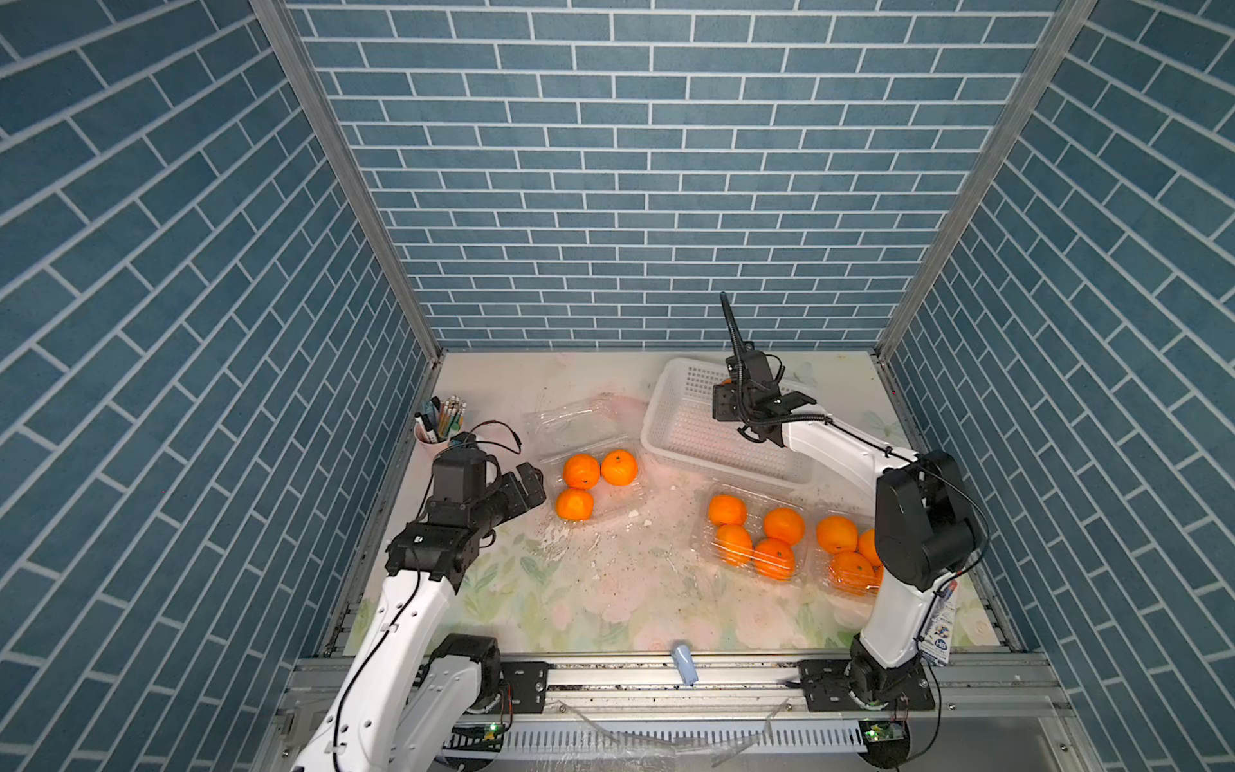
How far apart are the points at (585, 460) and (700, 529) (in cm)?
26.8
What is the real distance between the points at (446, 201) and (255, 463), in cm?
58.0
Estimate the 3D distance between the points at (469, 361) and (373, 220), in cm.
39.5
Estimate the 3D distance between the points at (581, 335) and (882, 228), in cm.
73.5
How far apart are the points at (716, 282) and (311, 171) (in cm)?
81.0
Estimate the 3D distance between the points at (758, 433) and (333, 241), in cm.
83.4
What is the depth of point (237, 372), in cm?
65.5
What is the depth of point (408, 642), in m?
0.461
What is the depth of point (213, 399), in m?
0.620
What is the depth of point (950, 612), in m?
0.821
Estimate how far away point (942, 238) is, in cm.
100.3
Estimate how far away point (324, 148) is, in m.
0.841
